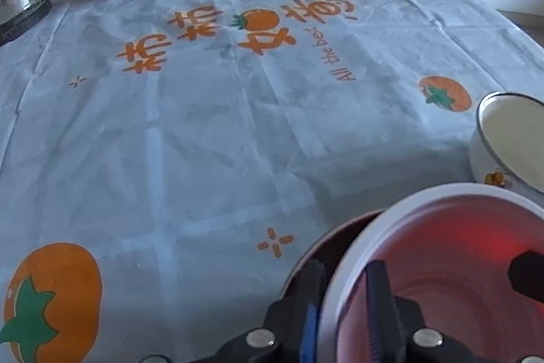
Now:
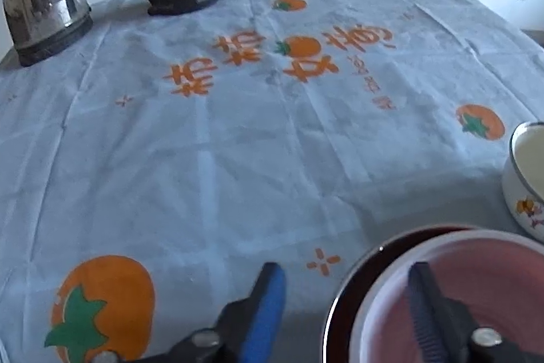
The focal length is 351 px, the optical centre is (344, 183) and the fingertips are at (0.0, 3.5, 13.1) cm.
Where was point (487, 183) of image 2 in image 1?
[453, 156]
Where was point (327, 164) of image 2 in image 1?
[281, 138]
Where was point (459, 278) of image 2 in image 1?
[427, 254]
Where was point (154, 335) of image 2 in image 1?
[102, 327]
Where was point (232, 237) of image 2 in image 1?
[180, 219]
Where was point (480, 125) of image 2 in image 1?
[445, 96]
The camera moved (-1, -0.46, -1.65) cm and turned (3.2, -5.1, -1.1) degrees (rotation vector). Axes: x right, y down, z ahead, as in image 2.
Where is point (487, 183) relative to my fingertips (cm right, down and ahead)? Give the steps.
Same point in image 1: (453, 156)
Lens distortion: small
Without the rotation = (453, 156) rotated by (-3.2, 5.1, 1.1) degrees = (488, 178)
Disparity in y = 178 - 183 = -5 px, too small to triangulate
Depth by eye ≈ 27.4 cm
Right of the camera ≈ 11.9 cm
Down from the camera ≈ 0.0 cm
From the fingertips = (right, down, depth) - fingertips = (11.9, 0.0, 27.4) - (0.0, 3.5, 13.1) = (11.9, -3.5, 14.3) cm
If I closed now, would that point be between the fingertips? no
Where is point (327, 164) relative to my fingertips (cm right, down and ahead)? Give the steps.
Same point in image 1: (281, 138)
Lens distortion: too large to triangulate
Depth by eye ≈ 27.4 cm
Right of the camera = (x - centre x) · depth / focal length = (327 - 344) · 27.4 / 351 = -1.3 cm
Down from the camera = (y - centre y) · depth / focal length = (164 - 183) · 27.4 / 351 = -1.5 cm
From the fingertips = (right, down, depth) - fingertips = (-1.3, -1.5, 27.4) - (0.0, 3.5, 13.1) = (-1.3, -5.0, 14.3) cm
If I closed now, would that point be between the fingertips? no
